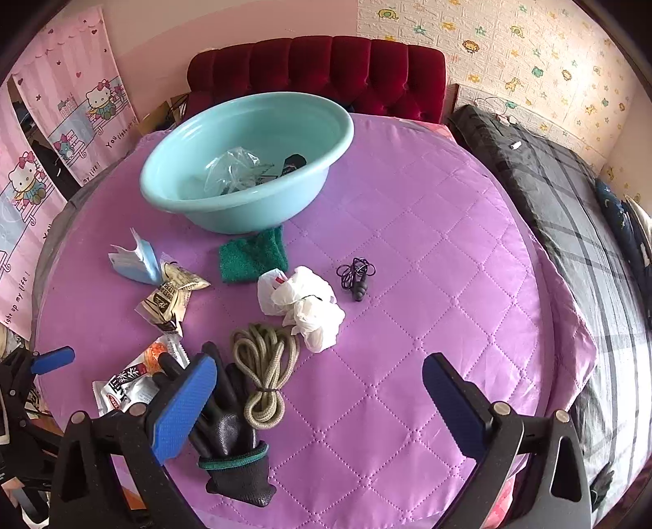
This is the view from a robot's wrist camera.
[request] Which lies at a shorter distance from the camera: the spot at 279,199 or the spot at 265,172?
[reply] The spot at 279,199.
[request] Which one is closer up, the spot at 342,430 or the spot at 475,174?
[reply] The spot at 342,430.
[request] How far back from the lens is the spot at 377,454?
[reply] Approximately 16.5 cm.
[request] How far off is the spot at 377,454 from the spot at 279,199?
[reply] Approximately 25.4 cm.
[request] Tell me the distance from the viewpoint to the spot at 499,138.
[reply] Approximately 83.0 cm.
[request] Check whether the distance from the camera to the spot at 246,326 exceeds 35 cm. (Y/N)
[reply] N.
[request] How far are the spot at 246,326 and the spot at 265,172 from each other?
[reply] Approximately 23.8 cm.
